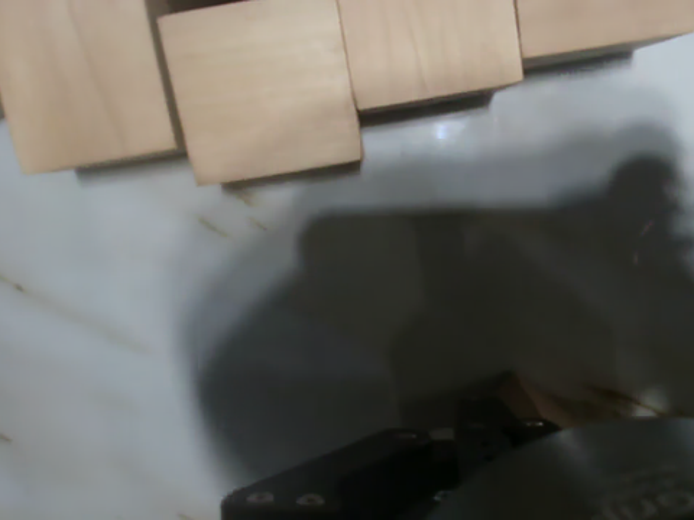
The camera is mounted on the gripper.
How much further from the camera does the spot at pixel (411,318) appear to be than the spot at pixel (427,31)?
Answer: 6.5 cm
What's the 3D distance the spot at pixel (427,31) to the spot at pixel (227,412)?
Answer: 16.0 cm
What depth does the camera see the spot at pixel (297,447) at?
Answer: 25.9 cm
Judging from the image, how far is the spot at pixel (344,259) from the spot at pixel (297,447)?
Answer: 7.8 cm
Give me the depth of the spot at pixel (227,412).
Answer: 25.7 cm
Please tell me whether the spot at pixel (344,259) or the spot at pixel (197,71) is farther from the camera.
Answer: the spot at pixel (344,259)
